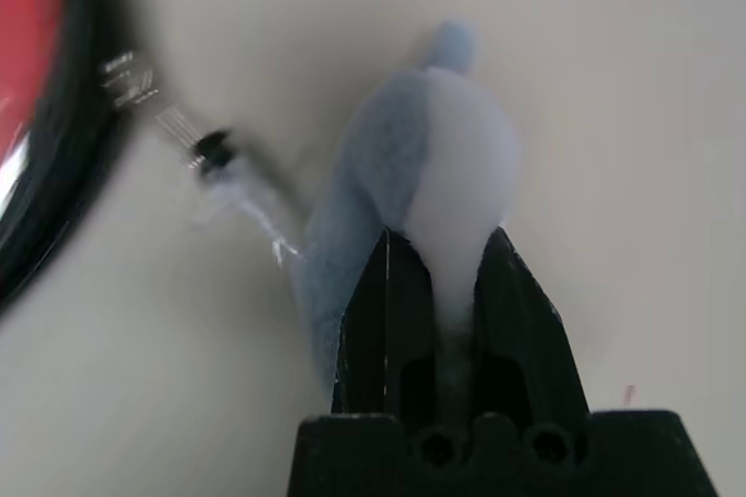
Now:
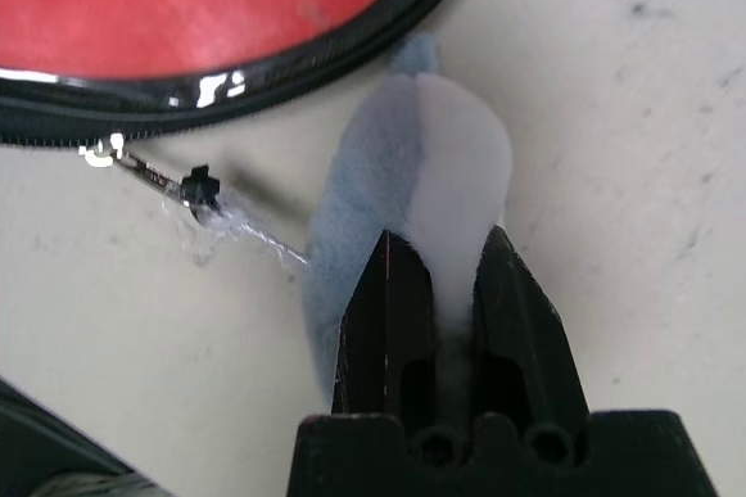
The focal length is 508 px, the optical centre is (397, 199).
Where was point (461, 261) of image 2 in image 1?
moved
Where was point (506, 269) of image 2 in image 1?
on the gripper
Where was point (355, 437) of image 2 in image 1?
on the gripper
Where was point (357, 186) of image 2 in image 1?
moved
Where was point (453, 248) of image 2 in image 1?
moved
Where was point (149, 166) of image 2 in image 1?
moved
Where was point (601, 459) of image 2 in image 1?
on the gripper
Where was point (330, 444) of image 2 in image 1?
on the gripper
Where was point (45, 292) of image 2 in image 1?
out of view
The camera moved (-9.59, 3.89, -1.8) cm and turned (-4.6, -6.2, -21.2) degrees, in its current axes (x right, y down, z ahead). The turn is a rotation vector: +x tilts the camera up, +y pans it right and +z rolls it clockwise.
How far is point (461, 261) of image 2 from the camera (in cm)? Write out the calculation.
Match in image 1: it moved, so can't triangulate
Estimated depth ≈ 9.9 cm
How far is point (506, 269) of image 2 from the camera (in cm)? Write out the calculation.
Match in image 1: it moves with the camera, so can't triangulate
Estimated depth ≈ 9.7 cm
